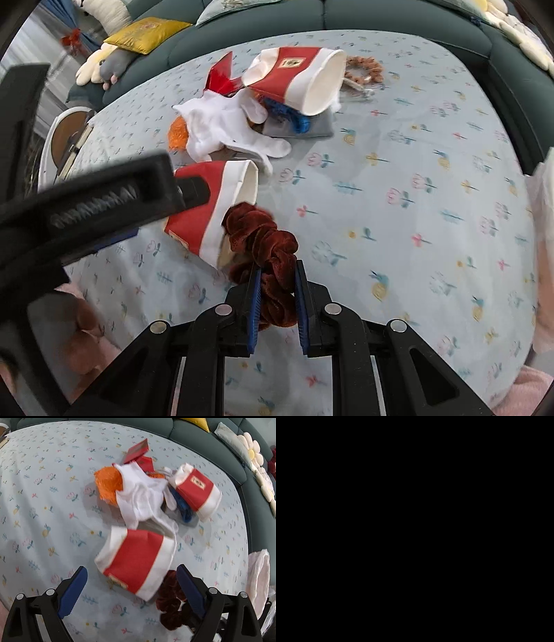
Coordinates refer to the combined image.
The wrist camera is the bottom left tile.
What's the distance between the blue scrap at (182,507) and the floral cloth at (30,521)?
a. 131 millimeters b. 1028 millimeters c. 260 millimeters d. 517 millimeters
c
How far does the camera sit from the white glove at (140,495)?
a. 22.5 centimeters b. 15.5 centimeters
b
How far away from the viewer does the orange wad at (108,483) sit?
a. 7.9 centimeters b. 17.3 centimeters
b
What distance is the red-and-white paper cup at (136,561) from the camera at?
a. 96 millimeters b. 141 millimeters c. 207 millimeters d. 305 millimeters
b
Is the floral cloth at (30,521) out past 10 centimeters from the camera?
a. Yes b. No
a
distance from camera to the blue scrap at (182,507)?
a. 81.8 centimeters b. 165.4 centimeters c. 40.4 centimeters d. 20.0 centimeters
d
